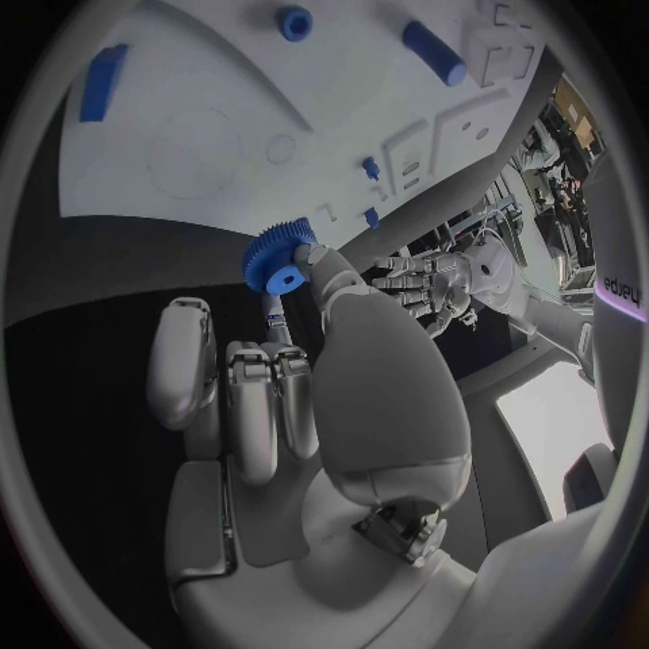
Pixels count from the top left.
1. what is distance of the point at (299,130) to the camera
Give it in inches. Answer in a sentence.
The z-distance from the camera to the point at (299,130) is 4.0 inches.
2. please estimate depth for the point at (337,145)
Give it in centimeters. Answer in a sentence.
From the lens, the point at (337,145) is about 12.7 centimeters away.
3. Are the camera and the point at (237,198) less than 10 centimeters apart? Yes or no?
no
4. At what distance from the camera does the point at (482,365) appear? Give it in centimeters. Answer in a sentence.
Looking through the camera, the point at (482,365) is about 214.3 centimeters away.
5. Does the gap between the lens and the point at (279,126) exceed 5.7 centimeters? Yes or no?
yes
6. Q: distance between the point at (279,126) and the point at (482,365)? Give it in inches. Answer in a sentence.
The vector from the point at (279,126) to the point at (482,365) has a length of 131.3 inches.
